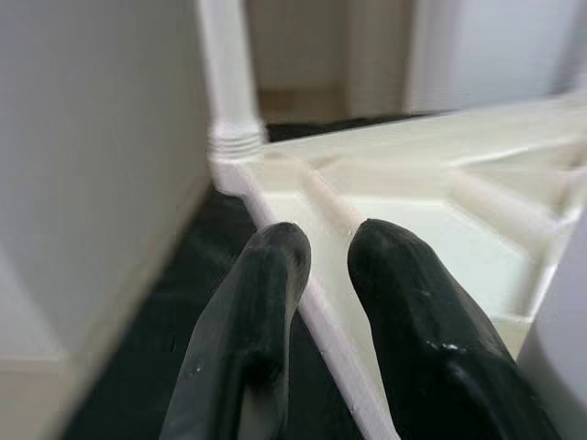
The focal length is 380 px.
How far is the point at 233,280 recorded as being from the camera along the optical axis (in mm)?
72

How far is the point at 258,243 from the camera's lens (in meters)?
0.08

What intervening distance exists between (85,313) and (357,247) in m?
0.96

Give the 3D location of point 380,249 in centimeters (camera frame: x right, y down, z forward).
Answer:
(1.7, 0.6, 7.8)

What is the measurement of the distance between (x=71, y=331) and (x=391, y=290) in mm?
970

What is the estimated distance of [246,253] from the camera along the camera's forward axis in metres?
0.08

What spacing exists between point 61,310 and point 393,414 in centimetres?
94.2

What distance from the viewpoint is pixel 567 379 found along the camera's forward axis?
0.06 metres

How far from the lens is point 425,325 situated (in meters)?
0.06

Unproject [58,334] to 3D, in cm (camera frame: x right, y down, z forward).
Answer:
(-52.9, 25.4, 82.2)

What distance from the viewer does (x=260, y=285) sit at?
71mm

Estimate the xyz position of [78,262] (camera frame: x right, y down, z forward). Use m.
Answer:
(-0.498, 0.098, 0.845)

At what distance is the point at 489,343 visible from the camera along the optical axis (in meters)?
0.06

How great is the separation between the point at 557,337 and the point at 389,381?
0.03m

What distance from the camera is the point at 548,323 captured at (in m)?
0.07

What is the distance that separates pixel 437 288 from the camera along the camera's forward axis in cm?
6.6

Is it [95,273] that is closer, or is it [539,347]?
[539,347]

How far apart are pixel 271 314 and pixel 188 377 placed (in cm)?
1.7
